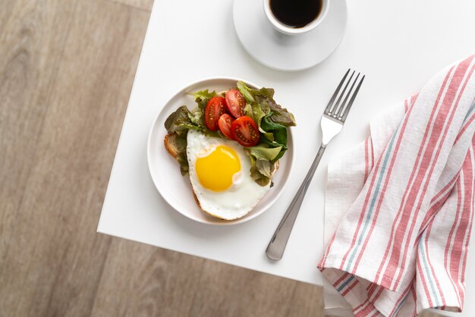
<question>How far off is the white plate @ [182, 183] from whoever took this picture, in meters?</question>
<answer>0.749</answer>
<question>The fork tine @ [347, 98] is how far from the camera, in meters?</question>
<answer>0.746</answer>
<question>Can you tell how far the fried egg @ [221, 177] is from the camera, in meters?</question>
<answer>0.721</answer>
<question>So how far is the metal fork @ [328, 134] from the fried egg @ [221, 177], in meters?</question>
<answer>0.117</answer>
